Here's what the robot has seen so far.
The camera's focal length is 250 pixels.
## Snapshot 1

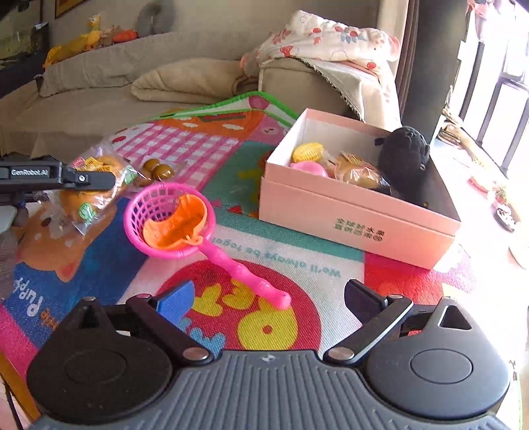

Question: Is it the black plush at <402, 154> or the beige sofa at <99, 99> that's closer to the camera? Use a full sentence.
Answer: From the camera's viewpoint, the closer of the black plush at <402, 154> and the beige sofa at <99, 99> is the black plush.

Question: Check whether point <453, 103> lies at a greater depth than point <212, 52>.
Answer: Yes

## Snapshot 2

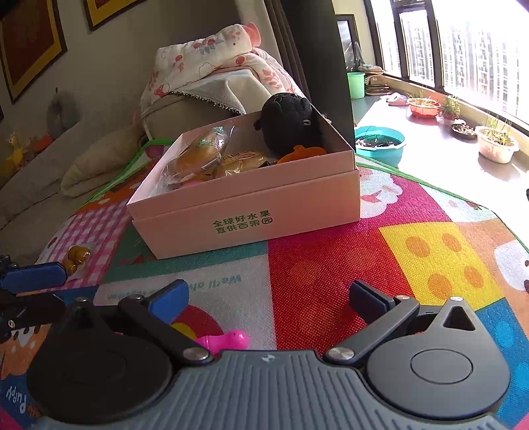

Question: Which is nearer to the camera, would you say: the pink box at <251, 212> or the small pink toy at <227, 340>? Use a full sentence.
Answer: Depth-wise, of the pink box at <251, 212> and the small pink toy at <227, 340>, the nearer is the small pink toy.

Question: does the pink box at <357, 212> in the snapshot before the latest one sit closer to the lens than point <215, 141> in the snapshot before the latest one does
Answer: Yes

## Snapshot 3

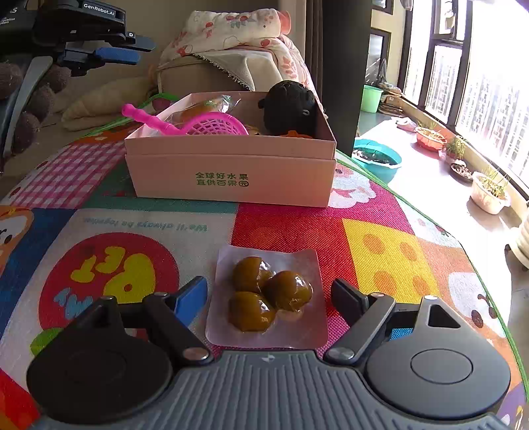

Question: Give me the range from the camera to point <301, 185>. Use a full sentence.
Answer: The depth at point <301, 185> is 8.5 inches.

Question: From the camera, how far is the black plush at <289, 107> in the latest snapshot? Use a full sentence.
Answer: The z-distance from the camera to the black plush at <289, 107> in the latest snapshot is 11.2 inches.

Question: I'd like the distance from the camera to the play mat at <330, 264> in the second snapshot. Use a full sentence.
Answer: The depth at the play mat at <330, 264> in the second snapshot is 7.1 inches.

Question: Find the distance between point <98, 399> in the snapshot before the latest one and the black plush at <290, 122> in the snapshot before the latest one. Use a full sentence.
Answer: distance from point <98, 399> in the snapshot before the latest one to the black plush at <290, 122> in the snapshot before the latest one is roughly 11.4 inches

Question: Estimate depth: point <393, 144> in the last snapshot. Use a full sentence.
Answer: Along the camera's viewing axis, point <393, 144> in the last snapshot is 71.8 inches out.

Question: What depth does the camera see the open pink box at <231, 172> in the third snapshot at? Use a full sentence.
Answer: The distance from the camera to the open pink box at <231, 172> in the third snapshot is 8.4 inches.

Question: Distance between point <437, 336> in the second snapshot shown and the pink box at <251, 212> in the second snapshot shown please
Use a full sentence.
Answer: The distance from point <437, 336> in the second snapshot shown to the pink box at <251, 212> in the second snapshot shown is 6.4 inches.

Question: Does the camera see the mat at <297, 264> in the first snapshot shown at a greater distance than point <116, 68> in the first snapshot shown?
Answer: No

